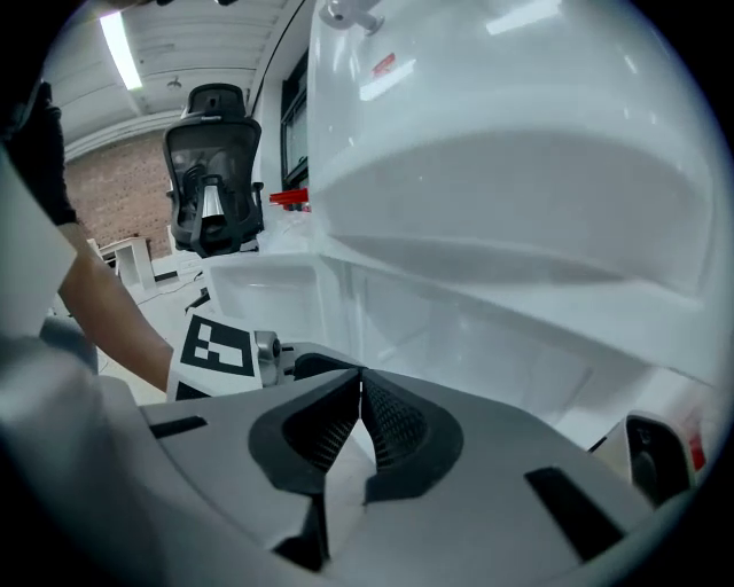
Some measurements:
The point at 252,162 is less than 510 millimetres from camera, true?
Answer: no
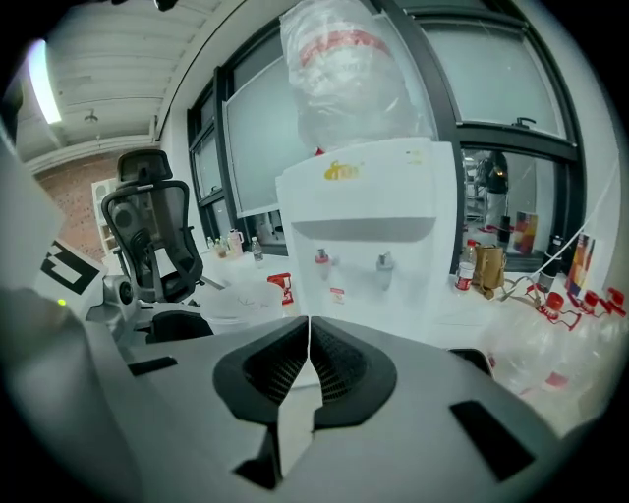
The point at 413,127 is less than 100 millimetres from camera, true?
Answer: no
